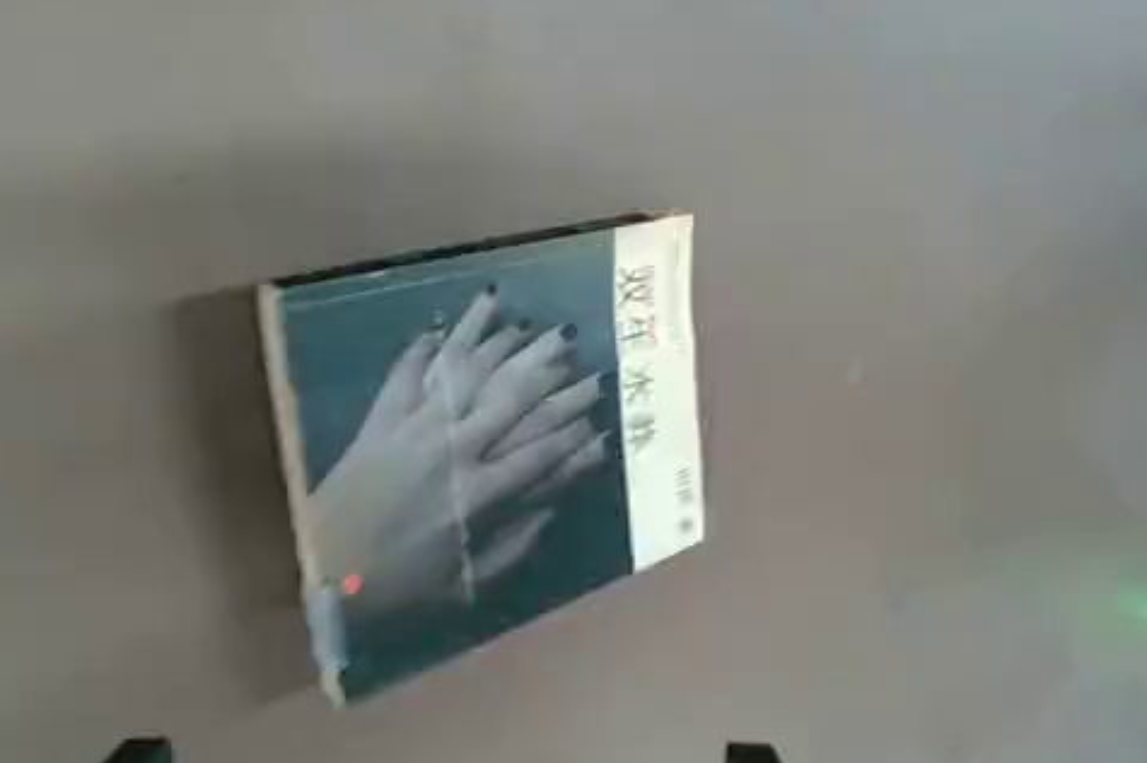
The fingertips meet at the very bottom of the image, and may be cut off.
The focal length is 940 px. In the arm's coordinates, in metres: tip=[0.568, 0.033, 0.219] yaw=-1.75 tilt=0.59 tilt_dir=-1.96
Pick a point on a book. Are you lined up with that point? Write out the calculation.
Book: pixel (479, 450)
Where the gripper would land: (154, 471)
Gap right in the picture ~ 0.122 m
Gap up in the picture ~ -0.003 m
Picture right, in the arm's axes = (cos(yaw), sin(yaw)) = (cos(-1.75), sin(-1.75)) = (-0.178, -0.984)
Picture up, in the arm's axes = (-sin(yaw), cos(yaw)) = (0.984, -0.178)
Move = gap right * picture right + gap up * picture up = 0.122 * (-0.178, -0.984) + (-0.003) * (0.984, -0.178) = (-0.025, -0.120) m
New position = tip + move = (0.568, 0.033) + (-0.025, -0.120) = (0.543, -0.087) m
Distance to move = sqrt((-0.025)**2 + (-0.120)**2) = 0.123 m
Lined up (within 0.02 m)? 0.123 >= 0.02, so no
